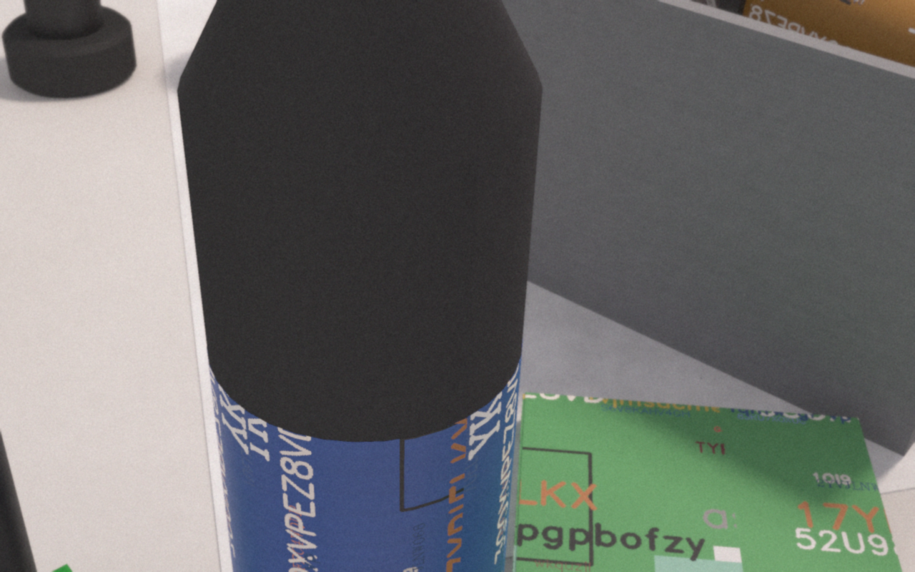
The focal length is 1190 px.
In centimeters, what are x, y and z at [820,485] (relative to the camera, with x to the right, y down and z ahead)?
(14.8, 8.2, 48.6)

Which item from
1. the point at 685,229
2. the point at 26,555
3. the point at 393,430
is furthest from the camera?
the point at 685,229

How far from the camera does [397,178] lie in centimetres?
25.5

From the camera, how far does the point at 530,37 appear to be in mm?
552

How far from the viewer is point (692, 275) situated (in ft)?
1.821

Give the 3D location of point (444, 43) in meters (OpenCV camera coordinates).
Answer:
(-0.003, -0.052, 0.256)

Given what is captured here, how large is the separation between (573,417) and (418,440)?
22.2 centimetres

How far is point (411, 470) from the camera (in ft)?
1.007

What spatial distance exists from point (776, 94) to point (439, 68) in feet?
0.880

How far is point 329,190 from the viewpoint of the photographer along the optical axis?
0.839ft

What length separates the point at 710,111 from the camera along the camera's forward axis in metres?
0.509

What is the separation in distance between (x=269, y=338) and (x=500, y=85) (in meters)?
0.082

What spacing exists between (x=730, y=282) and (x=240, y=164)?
0.332 metres

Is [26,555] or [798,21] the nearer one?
[26,555]

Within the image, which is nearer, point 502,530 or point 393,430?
point 393,430

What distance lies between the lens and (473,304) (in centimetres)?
28.6

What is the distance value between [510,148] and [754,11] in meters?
0.353

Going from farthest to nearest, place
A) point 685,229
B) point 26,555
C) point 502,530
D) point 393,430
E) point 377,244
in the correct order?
point 685,229, point 26,555, point 502,530, point 393,430, point 377,244

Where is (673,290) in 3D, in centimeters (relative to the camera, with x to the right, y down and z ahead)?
(10.3, 0.2, 56.6)

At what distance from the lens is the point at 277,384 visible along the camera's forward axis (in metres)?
0.293

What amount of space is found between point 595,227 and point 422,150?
333mm

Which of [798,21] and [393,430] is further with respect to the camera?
[798,21]

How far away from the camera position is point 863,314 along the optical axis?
1.661ft
